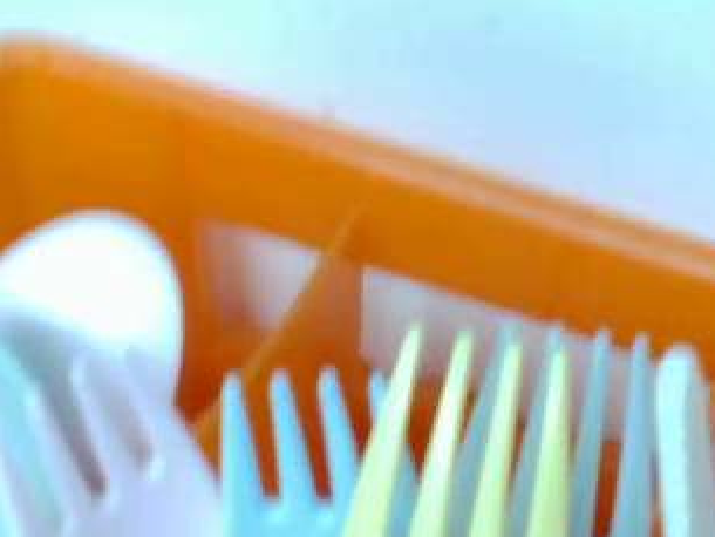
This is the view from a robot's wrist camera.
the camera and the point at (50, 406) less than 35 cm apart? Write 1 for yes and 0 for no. 1
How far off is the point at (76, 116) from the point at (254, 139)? 36 mm
